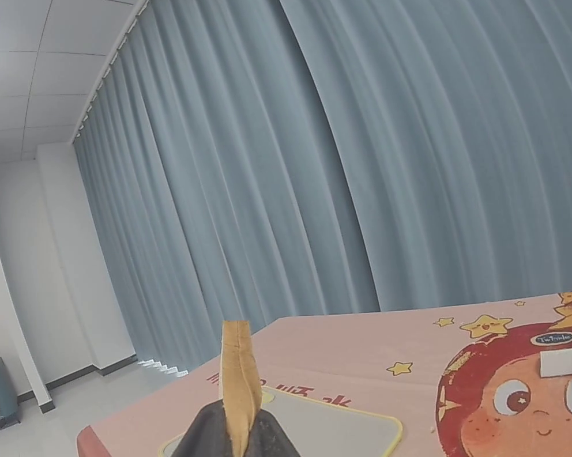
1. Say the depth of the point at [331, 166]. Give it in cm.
119
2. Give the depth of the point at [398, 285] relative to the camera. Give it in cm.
110
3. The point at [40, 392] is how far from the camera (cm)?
200
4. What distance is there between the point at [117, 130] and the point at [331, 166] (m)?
2.06
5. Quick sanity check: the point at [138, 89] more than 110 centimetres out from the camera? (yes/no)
yes
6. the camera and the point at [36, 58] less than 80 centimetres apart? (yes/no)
no
